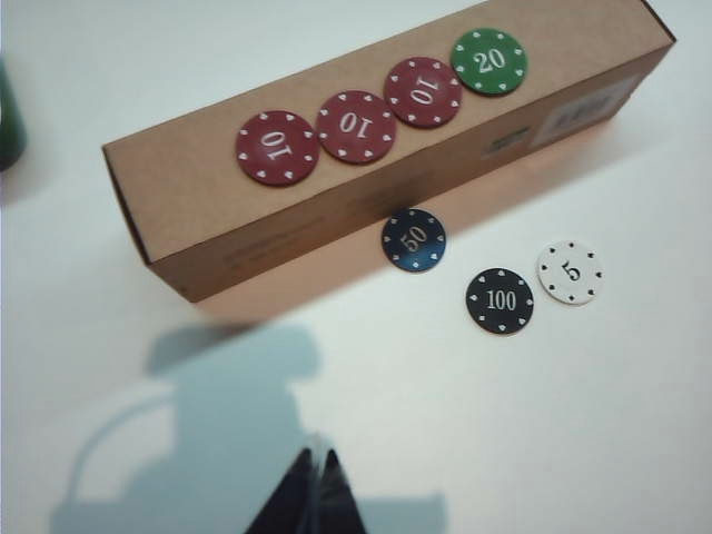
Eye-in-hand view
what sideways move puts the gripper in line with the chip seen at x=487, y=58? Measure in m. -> Looks like 0.069 m to the right.
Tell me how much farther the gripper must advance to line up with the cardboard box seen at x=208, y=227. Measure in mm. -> The cardboard box seen at x=208, y=227 is 141 mm ahead.
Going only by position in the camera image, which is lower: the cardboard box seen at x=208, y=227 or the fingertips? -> In the camera image, the fingertips appear lower than the cardboard box seen at x=208, y=227.
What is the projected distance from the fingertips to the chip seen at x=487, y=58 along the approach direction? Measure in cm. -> I'd say 21.2 cm.
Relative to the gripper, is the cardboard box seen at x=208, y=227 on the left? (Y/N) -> Y
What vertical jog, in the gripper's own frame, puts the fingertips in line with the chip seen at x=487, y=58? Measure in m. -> You'd move 0.048 m up.
